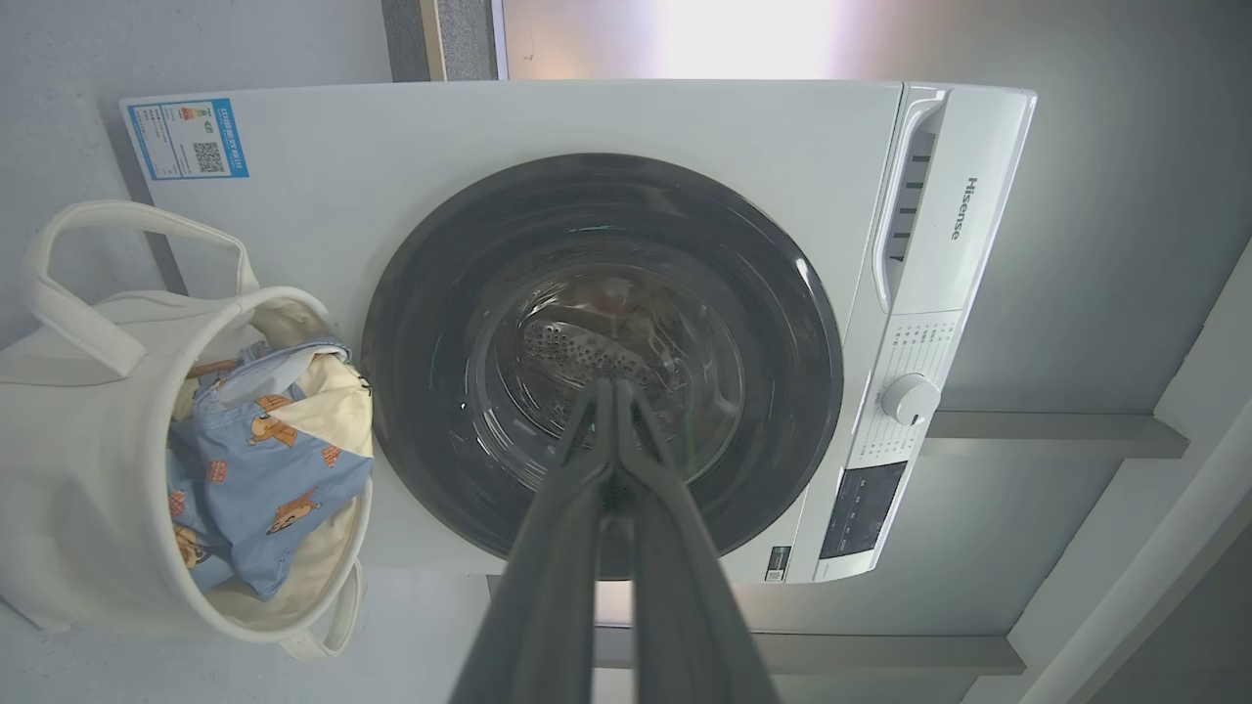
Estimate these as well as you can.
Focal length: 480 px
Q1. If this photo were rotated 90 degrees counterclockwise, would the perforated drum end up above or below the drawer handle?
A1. below

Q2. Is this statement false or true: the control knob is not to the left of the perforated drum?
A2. true

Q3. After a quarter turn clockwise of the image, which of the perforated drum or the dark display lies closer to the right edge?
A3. the perforated drum

